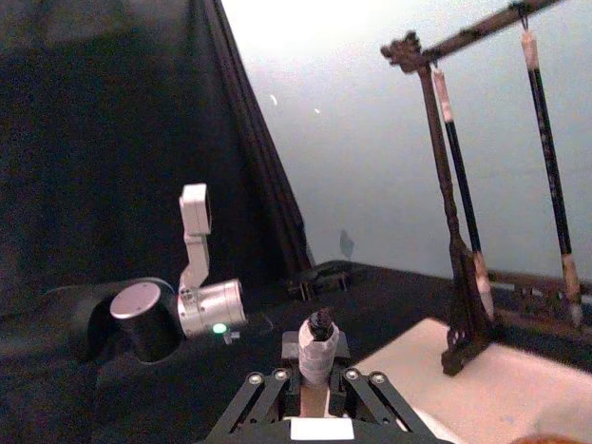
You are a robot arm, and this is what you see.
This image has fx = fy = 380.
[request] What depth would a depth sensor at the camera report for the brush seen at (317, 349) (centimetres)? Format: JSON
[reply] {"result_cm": 12.8}
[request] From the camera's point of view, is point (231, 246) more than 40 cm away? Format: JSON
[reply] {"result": true}
